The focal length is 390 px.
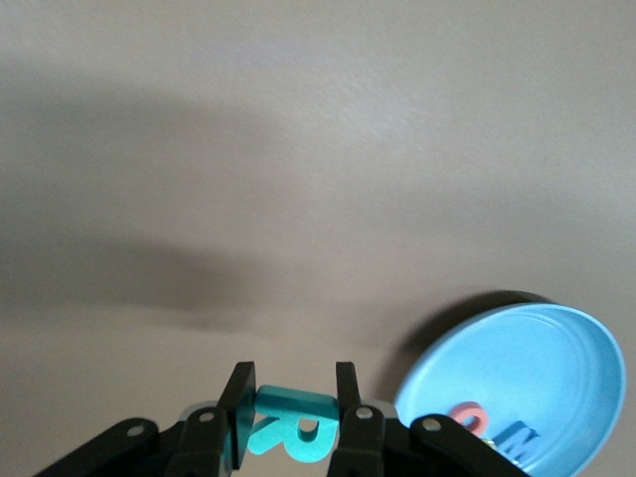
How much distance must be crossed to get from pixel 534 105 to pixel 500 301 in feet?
0.463

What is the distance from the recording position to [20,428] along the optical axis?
0.828 ft

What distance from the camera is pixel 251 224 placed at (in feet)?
0.790

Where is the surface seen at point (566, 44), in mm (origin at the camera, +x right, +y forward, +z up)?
(157, 243, 125)

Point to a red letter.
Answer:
(465, 417)

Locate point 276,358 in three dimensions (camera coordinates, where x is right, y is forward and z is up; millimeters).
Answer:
(-31, 271, -83)

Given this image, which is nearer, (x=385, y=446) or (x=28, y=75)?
(x=385, y=446)

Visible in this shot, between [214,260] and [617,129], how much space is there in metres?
0.291

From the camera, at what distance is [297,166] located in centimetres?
23.6

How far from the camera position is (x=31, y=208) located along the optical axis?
0.707 feet

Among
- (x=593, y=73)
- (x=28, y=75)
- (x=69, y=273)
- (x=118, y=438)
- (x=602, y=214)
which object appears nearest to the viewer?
(x=118, y=438)

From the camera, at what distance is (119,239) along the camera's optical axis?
0.229m

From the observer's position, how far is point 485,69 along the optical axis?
0.238 meters

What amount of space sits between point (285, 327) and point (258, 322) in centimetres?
1.9

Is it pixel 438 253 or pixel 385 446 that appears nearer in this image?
pixel 385 446

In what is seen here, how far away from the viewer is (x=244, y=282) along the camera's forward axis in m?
0.251

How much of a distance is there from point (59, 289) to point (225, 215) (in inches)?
4.32

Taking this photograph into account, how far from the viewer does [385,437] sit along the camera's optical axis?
10.7cm
